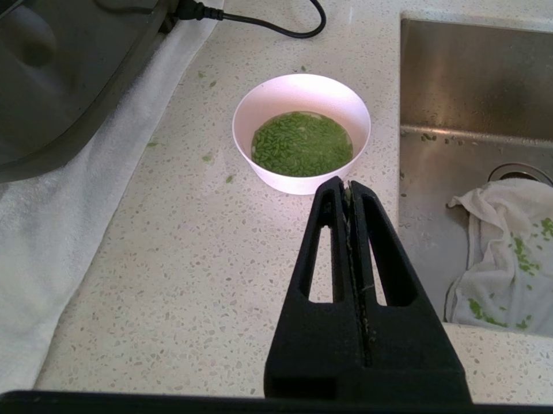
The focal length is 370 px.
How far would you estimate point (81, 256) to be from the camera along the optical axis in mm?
301

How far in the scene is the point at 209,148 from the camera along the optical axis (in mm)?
348

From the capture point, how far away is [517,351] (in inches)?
9.50

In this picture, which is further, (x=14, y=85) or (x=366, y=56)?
(x=366, y=56)

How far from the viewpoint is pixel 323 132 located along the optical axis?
1.088 feet

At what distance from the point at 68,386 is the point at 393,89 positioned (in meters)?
0.363

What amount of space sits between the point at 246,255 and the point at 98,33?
188 mm

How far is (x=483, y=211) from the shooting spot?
0.455 metres

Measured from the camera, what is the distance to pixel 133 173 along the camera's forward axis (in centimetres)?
33.9

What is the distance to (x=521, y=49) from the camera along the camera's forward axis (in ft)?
1.439

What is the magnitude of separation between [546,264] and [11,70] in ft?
1.811

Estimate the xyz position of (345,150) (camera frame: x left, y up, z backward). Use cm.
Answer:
(-6.0, 4.9, -31.8)

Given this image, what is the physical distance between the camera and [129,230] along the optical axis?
1.024ft

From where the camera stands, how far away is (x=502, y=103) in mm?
501

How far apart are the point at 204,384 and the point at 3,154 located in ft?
0.649

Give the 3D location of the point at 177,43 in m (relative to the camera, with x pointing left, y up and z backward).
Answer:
(0.105, 0.176, -0.409)

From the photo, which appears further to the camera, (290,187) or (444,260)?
(444,260)

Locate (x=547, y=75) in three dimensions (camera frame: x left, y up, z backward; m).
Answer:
(-0.358, 0.174, -0.456)

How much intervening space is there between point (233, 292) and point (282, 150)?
12.7cm

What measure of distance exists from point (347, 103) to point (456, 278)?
26.9 centimetres

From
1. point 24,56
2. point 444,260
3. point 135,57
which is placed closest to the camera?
point 24,56

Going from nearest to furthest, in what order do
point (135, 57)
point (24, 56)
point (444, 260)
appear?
point (24, 56), point (135, 57), point (444, 260)
